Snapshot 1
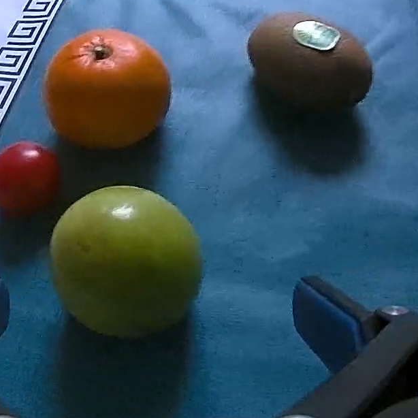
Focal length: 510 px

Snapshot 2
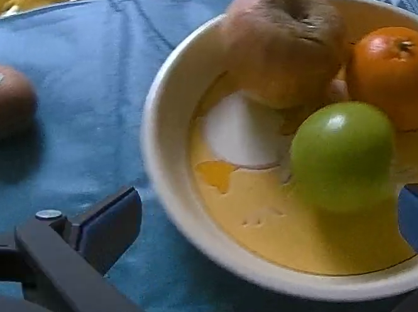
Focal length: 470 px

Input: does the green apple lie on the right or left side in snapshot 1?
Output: left
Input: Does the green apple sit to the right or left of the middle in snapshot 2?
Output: right
